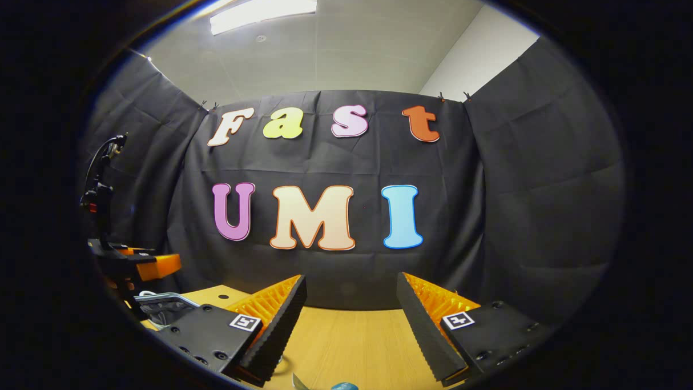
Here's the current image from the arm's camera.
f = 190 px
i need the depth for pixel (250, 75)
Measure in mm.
1733 mm.
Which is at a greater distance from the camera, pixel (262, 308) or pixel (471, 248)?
Pixel (471, 248).
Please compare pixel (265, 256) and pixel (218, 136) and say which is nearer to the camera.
Pixel (265, 256).
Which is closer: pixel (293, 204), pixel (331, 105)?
Pixel (293, 204).
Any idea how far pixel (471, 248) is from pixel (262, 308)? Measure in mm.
1006 mm.
